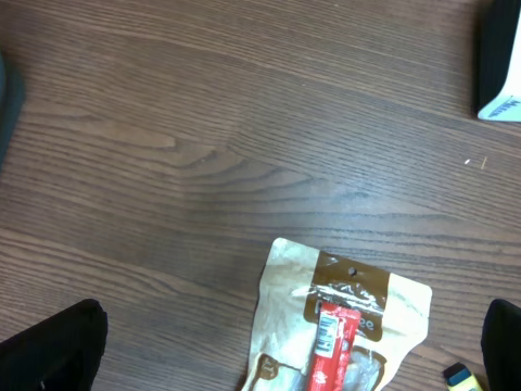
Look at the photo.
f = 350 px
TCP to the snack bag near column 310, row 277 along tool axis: 0.183 meters
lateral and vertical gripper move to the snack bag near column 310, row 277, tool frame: right 0.019 meters, down 0.133 meters
